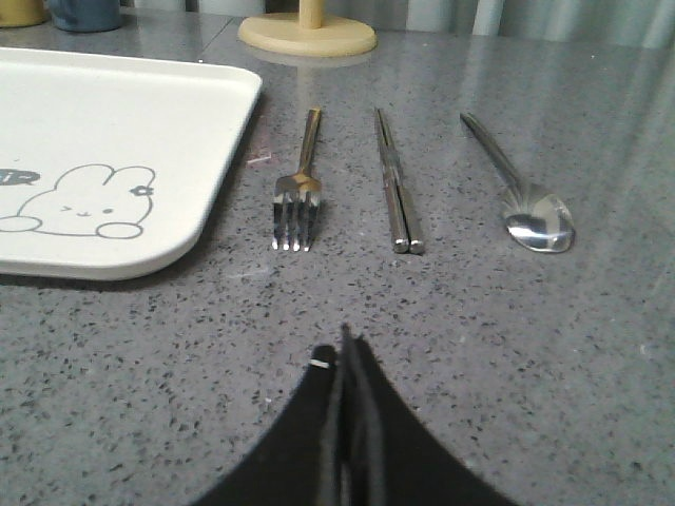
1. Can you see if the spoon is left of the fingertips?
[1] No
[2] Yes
1
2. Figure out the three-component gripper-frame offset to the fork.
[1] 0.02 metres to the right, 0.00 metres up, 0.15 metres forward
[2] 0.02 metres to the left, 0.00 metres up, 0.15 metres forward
2
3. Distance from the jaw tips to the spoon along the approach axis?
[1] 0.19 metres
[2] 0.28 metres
1
